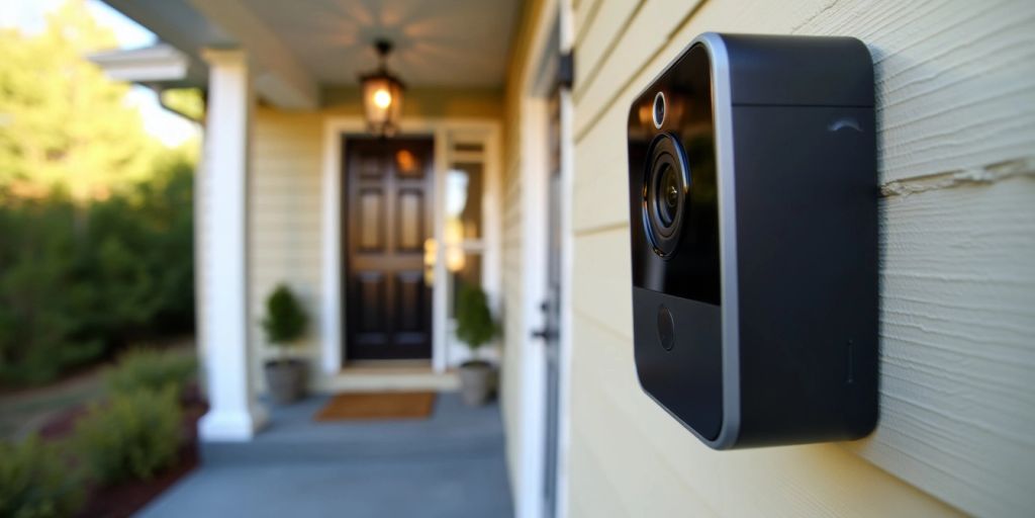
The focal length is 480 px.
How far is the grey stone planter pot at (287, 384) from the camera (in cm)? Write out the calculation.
Edge pixels: (285, 358), (285, 404)
Actual span ≈ 34.0 cm
Span in the image = 404 - 358 = 46 px
Distance from the camera = focal length × actual span / span in the image = 480 × 34.0 / 46 = 354.8 cm
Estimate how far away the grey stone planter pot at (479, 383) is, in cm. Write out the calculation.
Edge pixels: (476, 359), (476, 406)
Actual span ≈ 34.8 cm
Span in the image = 406 - 359 = 47 px
Distance from the camera = focal length × actual span / span in the image = 480 × 34.8 / 47 = 355.4 cm
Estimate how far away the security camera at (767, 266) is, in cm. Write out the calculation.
Edge pixels: (748, 33), (759, 446)
Actual span ≈ 27.4 cm
Span in the image = √((759 - 748)² + (446 - 33)²) = 413 px
Distance from the camera = focal length × actual span / span in the image = 480 × 27.4 / 413 = 31.8 cm
